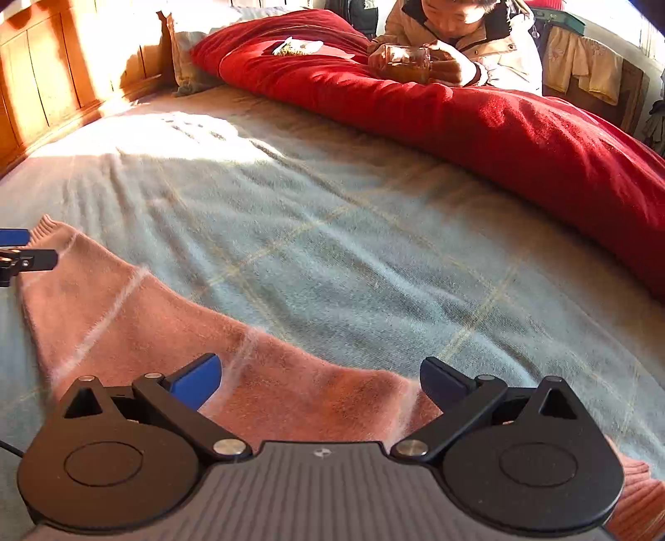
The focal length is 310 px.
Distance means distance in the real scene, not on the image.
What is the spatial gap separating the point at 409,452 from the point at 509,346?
169 mm

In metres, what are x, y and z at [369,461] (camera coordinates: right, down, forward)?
(0.009, 0.033, 0.052)

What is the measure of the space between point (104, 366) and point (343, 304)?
0.173 meters

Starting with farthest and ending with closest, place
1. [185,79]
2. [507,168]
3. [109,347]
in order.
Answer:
[185,79]
[507,168]
[109,347]

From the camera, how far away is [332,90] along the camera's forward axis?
1.331 feet

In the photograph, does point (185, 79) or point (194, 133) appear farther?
point (185, 79)

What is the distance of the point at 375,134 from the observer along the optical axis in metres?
0.399

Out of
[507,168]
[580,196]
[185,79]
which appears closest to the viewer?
[580,196]

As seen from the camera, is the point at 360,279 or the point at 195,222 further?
the point at 195,222

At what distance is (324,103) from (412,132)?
0.159 metres

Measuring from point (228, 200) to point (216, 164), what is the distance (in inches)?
3.71

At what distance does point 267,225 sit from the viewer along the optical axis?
0.876 feet

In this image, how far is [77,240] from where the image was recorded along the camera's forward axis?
254 millimetres

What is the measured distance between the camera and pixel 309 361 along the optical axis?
0.574 feet

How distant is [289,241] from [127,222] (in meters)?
0.183

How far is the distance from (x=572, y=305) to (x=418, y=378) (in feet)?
0.537

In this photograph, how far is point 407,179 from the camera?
322mm

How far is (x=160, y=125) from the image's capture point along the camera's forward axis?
0.481 m

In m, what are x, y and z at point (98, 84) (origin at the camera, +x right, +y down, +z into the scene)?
(-0.674, -0.609, 0.601)

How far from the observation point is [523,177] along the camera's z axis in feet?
0.906

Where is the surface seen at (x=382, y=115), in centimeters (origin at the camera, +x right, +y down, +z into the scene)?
(8.3, -22.9, 36.7)

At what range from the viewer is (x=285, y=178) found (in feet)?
1.061

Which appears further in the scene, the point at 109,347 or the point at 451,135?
the point at 451,135
